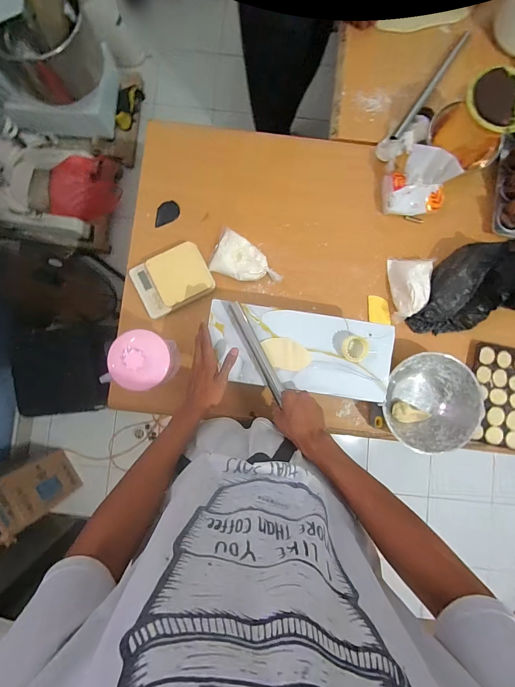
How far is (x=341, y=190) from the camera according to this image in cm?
81.8

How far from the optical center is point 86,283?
1223 millimetres

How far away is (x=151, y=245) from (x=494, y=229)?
0.857 meters

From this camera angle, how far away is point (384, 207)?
2.519 feet

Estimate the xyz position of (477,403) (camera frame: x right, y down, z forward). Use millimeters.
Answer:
(488, 133, 691)

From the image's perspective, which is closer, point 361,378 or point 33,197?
point 361,378

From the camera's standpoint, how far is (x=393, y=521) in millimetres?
417

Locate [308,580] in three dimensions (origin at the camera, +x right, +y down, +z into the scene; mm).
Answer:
(44, 206, 272)

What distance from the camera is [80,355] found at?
1.245 meters

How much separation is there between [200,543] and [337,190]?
833 mm

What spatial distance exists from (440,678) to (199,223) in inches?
33.61

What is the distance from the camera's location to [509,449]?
2.514ft

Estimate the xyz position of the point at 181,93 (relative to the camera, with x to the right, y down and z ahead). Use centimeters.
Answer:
(-41.8, -138.1, 172.6)

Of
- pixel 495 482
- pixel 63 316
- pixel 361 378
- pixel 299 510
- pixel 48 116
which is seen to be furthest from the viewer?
pixel 495 482

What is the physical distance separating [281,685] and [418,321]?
728 mm

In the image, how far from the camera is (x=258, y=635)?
22.2 cm

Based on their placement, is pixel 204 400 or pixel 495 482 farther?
pixel 495 482

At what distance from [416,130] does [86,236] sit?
1.394m

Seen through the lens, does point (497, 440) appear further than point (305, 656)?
Yes

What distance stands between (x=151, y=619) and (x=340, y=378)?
491 millimetres

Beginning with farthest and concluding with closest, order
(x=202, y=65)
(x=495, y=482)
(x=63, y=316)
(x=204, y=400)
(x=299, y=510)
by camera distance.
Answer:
(x=202, y=65) > (x=495, y=482) > (x=63, y=316) > (x=204, y=400) > (x=299, y=510)

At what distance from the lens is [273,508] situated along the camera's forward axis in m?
0.382

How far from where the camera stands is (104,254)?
153.3 centimetres
